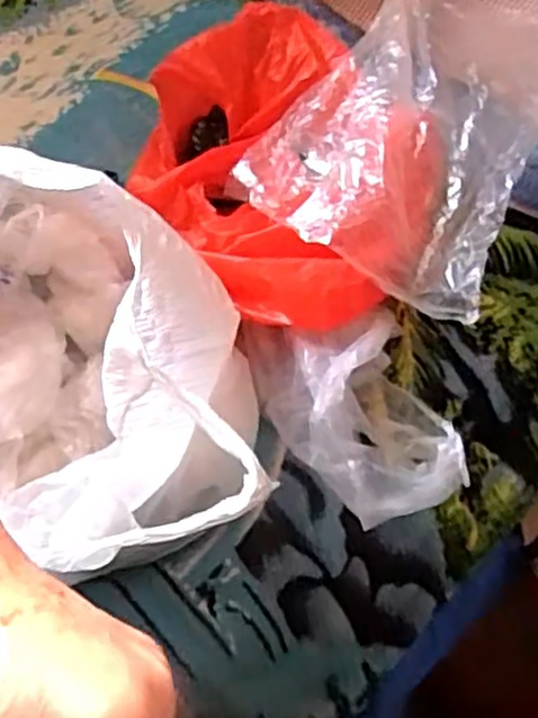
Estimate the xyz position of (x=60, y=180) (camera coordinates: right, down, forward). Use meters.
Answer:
(-0.123, -0.105, 0.430)

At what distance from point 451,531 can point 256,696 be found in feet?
0.620

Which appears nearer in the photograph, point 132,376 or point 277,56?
point 132,376

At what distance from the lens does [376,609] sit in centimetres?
57.7

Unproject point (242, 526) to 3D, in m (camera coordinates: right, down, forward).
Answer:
(-0.021, 0.116, 0.560)

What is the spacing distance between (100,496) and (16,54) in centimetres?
51.8

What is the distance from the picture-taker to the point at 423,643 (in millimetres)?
637

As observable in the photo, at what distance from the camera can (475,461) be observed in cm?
62.0

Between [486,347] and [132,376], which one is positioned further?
[486,347]

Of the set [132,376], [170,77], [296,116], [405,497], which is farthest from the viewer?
[170,77]

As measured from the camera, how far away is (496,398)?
24.60 inches

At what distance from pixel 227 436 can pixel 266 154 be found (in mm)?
260

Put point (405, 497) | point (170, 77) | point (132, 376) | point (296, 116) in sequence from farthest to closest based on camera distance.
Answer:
point (170, 77), point (296, 116), point (405, 497), point (132, 376)

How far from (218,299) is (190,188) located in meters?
0.160

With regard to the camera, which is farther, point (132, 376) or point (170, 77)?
point (170, 77)

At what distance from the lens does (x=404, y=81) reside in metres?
0.602

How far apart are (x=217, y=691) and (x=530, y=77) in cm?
53.2

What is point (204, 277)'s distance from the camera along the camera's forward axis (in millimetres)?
521

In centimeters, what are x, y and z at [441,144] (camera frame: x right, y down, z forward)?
(13.3, -16.7, 59.2)

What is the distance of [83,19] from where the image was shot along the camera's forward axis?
30.36 inches

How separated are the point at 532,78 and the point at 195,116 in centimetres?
29.6

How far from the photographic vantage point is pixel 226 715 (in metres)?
0.520

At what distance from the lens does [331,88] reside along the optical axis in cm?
61.7
